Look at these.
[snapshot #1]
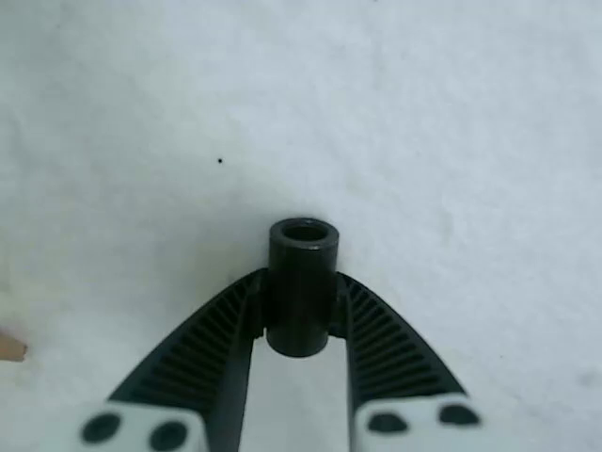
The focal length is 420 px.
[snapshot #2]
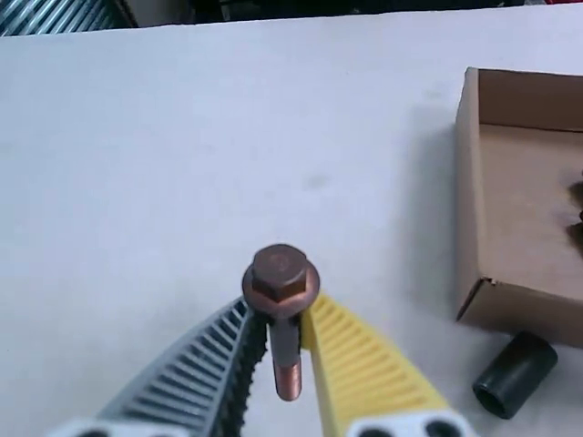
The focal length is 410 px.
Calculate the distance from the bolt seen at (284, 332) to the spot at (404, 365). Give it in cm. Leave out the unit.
4
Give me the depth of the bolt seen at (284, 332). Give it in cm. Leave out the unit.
12
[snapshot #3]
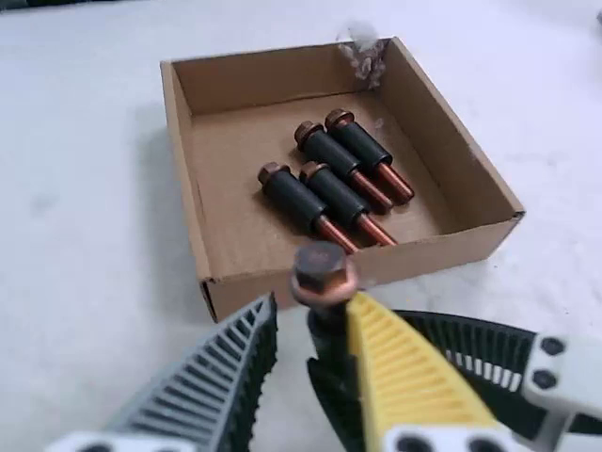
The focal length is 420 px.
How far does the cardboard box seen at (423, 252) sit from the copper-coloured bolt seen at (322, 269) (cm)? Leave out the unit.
12
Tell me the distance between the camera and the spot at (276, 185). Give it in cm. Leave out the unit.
25
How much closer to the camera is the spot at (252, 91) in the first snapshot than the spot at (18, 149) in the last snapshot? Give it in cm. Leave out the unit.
10
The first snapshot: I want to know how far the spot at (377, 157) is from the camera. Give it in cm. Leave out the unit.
14
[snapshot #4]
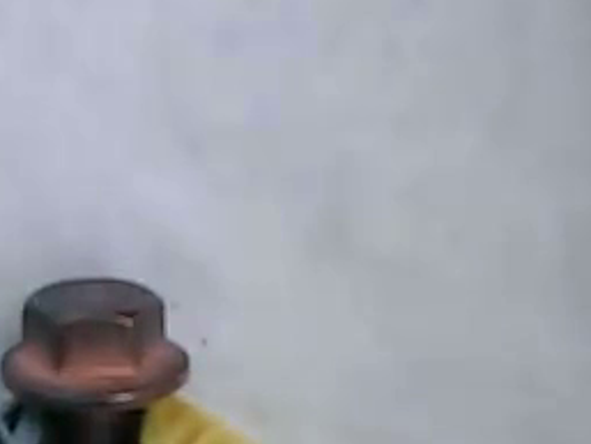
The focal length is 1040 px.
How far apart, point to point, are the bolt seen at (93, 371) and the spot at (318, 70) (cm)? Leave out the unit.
5
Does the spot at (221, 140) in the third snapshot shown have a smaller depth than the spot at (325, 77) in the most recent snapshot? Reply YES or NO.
NO
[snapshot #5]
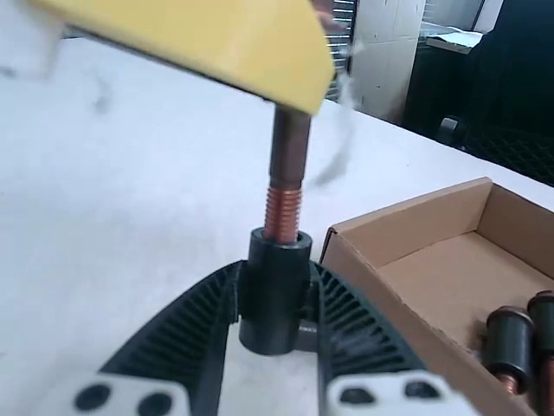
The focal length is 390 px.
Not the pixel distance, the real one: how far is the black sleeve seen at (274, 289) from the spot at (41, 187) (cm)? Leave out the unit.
23
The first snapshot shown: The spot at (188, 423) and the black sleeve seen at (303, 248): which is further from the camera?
black sleeve seen at (303, 248)
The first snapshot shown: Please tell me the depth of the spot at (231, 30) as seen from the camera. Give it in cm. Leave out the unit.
13
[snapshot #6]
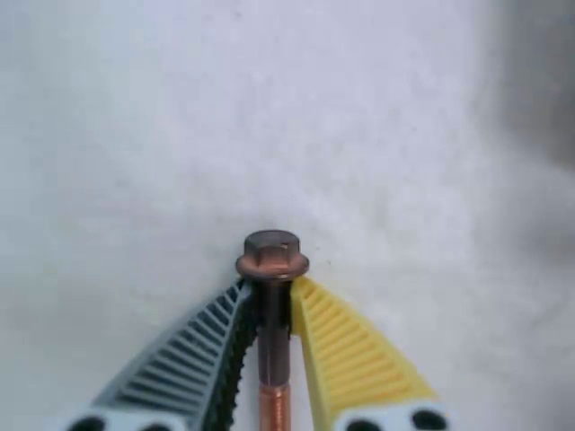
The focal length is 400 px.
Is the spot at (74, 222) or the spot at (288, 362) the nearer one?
spot at (288, 362)
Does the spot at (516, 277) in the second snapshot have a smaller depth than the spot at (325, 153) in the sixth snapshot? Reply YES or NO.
NO
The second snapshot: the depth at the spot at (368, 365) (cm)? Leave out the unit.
10
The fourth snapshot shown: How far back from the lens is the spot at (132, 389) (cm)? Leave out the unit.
11
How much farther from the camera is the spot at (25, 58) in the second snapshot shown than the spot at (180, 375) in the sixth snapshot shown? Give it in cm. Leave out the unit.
31
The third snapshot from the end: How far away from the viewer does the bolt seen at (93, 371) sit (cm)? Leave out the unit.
11
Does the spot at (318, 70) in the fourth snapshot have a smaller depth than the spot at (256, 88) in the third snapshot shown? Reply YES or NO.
YES
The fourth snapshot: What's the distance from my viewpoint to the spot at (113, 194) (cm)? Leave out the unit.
14
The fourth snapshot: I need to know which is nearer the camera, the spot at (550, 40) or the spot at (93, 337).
spot at (93, 337)
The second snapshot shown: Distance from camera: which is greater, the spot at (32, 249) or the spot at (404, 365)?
spot at (32, 249)
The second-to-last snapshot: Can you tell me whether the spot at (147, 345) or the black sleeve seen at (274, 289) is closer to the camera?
spot at (147, 345)
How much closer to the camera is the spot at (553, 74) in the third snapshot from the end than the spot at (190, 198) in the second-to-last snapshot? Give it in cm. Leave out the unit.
16
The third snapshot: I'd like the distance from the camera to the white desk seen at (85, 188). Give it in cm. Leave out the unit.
24
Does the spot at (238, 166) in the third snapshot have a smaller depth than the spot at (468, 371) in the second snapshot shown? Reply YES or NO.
NO
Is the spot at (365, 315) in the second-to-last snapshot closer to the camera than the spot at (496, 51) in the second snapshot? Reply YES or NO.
YES
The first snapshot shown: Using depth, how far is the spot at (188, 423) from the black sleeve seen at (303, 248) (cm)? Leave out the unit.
6
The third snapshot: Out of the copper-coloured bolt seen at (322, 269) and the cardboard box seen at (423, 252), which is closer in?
copper-coloured bolt
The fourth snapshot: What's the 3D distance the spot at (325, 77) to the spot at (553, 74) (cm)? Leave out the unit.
3
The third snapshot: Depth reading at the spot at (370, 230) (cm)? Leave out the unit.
25
